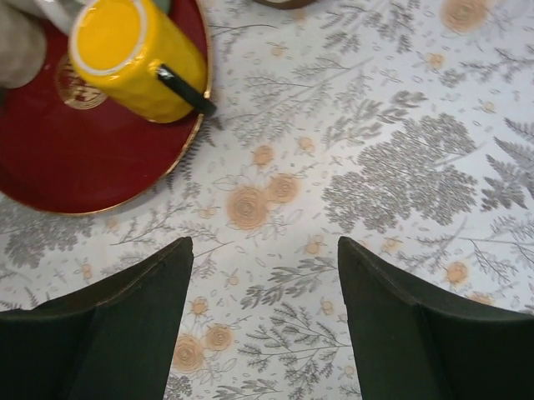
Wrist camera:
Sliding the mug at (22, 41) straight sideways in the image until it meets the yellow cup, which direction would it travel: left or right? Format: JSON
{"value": "right"}
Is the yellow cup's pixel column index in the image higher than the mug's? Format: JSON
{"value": "yes"}
